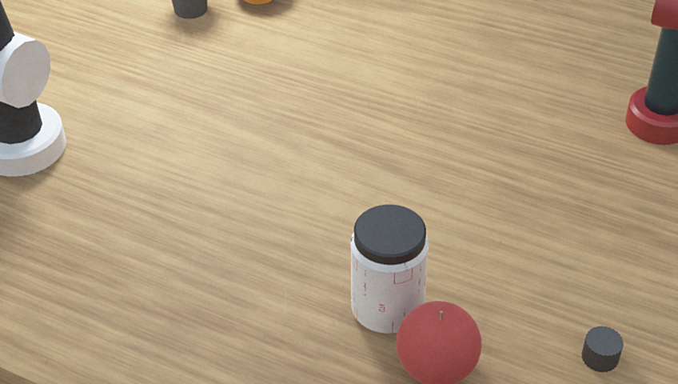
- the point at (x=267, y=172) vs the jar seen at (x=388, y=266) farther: the point at (x=267, y=172)
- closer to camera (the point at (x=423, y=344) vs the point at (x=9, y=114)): the point at (x=423, y=344)
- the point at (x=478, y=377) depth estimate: 101.1 cm
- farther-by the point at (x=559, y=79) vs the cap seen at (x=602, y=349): 33.3 cm
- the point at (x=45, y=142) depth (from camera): 120.9 cm
